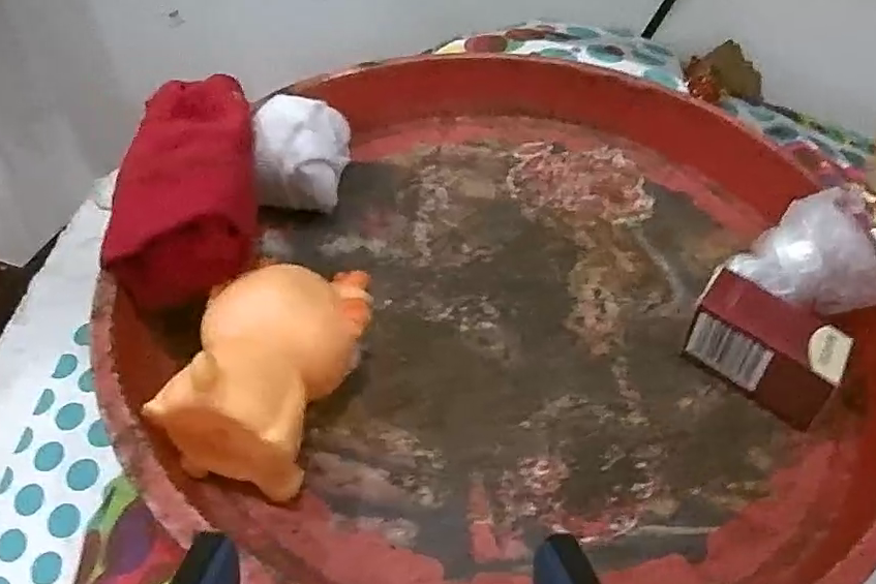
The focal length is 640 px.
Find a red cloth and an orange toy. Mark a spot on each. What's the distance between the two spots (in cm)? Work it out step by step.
Red cloth: pixel (184, 193), depth ≈ 19.5 cm
Orange toy: pixel (281, 334), depth ≈ 19.1 cm
Gap across the image ≈ 5.8 cm
Depth gap = 19.5 - 19.1 = 0.4 cm
Distance = sqrt(gap across the image^2 + depth gap^2) = sqrt(5.8^2 + 0.4^2) = 5.8 cm
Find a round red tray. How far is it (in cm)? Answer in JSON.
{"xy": [540, 217], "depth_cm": 28.7}
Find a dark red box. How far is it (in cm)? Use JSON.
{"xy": [753, 338], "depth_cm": 20.0}
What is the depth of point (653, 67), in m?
0.354
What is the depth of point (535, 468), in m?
0.203
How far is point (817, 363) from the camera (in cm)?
18.7
